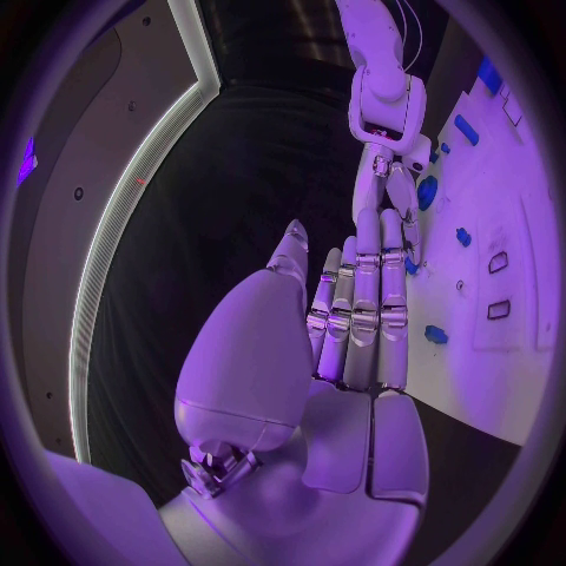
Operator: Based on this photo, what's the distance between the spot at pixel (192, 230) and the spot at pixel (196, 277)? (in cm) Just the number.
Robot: 19.5
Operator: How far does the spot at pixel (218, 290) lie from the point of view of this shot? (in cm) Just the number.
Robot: 59.6
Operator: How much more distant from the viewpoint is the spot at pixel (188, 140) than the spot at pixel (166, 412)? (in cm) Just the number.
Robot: 28.5
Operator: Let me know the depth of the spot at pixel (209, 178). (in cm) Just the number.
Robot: 70.5
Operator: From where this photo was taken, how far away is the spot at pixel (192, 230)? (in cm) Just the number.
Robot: 66.3
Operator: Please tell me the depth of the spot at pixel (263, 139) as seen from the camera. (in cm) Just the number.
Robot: 69.6
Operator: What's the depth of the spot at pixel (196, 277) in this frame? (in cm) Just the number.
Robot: 62.0
